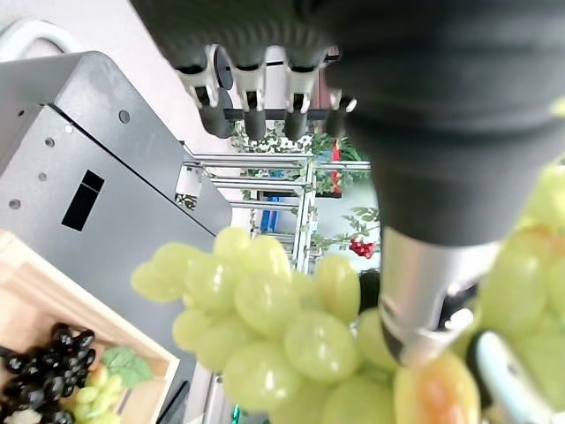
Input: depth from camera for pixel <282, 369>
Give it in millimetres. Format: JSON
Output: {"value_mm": 100}
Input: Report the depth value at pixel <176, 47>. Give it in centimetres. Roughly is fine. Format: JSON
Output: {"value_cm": 8}
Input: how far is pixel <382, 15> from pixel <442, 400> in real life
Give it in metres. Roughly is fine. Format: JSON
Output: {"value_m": 0.10}
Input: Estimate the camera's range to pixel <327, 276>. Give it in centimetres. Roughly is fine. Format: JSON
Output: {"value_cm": 11}
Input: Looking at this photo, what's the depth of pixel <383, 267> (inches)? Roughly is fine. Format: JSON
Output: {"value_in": 3}
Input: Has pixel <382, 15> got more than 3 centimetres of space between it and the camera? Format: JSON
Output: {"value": true}
